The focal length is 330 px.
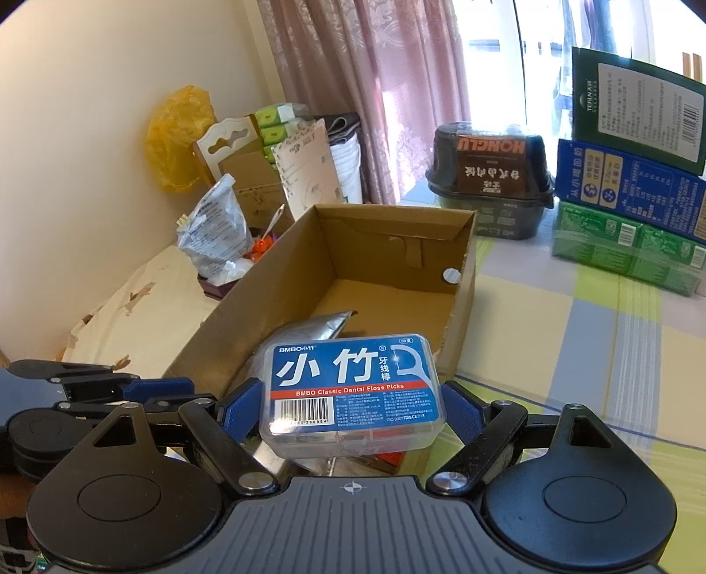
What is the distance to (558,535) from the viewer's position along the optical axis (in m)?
0.035

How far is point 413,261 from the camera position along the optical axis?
0.412 m

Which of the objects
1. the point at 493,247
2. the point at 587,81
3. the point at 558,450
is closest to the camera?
the point at 558,450

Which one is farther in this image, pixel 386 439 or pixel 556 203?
pixel 556 203

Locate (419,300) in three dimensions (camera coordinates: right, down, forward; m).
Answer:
(0.088, 0.017, 0.432)

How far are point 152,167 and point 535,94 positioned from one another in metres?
1.806

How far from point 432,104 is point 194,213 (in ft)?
3.613

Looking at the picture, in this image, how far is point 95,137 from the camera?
3.197ft

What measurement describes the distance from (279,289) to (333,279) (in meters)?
0.125

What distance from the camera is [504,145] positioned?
0.394 meters

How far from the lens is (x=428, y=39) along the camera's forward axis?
3.583 feet

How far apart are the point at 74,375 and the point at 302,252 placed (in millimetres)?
304

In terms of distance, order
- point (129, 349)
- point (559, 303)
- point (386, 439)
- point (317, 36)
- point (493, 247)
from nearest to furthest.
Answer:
point (386, 439)
point (559, 303)
point (493, 247)
point (129, 349)
point (317, 36)

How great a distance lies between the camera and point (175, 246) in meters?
1.422

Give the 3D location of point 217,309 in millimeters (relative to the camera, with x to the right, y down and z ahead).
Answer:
(-130, 21, 299)

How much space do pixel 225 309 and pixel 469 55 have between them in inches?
56.91

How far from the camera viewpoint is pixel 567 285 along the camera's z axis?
395 millimetres

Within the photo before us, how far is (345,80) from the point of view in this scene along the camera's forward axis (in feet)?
4.658

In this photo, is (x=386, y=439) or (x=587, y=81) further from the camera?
(x=587, y=81)

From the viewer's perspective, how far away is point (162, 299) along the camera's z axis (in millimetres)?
1105

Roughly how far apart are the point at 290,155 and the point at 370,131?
0.582 metres

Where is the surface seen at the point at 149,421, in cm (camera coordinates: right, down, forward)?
(-5.7, 3.7, 7.4)
